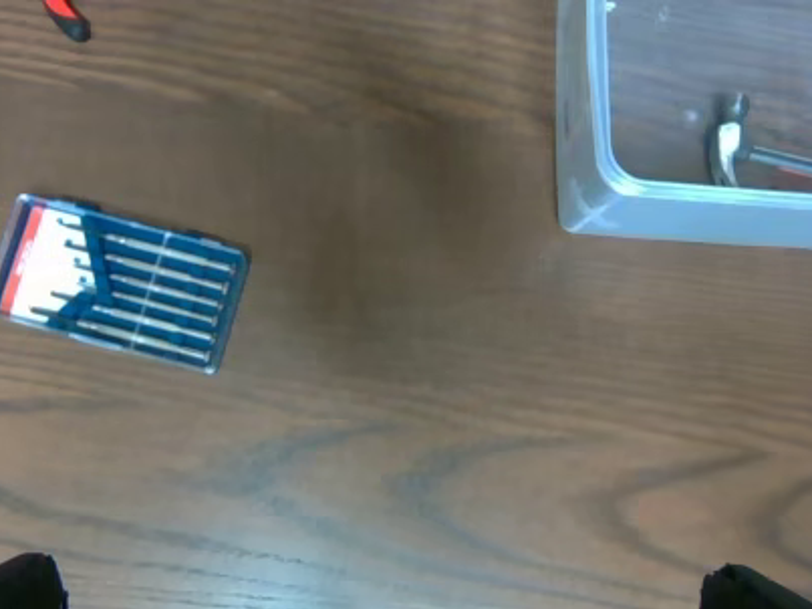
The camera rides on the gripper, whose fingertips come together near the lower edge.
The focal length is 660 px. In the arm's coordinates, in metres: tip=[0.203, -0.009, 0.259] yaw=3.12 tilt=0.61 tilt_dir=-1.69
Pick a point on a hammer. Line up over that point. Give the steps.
Hammer: pixel (732, 150)
Where the gripper would land: (349, 497)
Offset right in the picture ≈ 0.227 m
Offset up in the picture ≈ 0.207 m
Picture right, in the arm's axes = (cos(yaw), sin(yaw)) = (cos(3.12), sin(3.12)) = (-1.000, 0.022)
Picture up, in the arm's axes = (-sin(yaw), cos(yaw)) = (-0.022, -1.000)
Move = offset right × picture right + offset up × picture up = 0.227 × (-1.000, 0.022) + 0.207 × (-0.022, -1.000) = (-0.232, -0.202) m
New position = tip + move = (0.203, -0.009) + (-0.232, -0.202) = (-0.029, -0.211) m
Distance to move = √((-0.232)² + (-0.202)²) = 0.308 m
Lined up before the move (within 0.02 m)? 0.308 ≥ 0.02, so no
